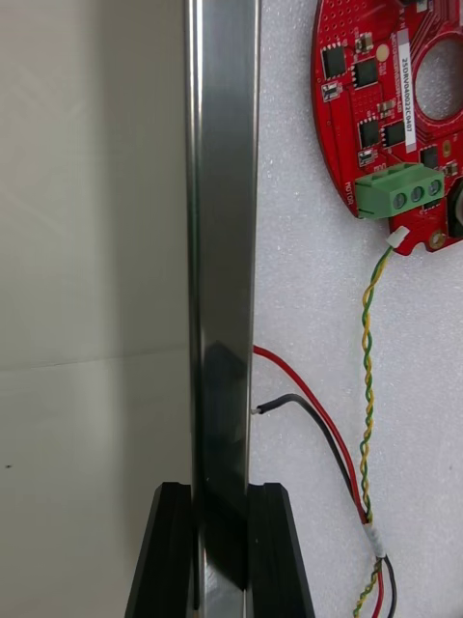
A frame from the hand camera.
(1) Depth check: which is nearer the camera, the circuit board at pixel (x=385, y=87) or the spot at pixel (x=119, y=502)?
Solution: the circuit board at pixel (x=385, y=87)
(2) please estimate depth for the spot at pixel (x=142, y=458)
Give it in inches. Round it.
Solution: 6 in
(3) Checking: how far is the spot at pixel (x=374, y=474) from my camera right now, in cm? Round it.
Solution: 18 cm
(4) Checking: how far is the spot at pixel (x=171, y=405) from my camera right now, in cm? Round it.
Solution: 14 cm
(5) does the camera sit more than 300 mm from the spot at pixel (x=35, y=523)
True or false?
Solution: false
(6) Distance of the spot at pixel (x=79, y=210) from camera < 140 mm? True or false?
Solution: true
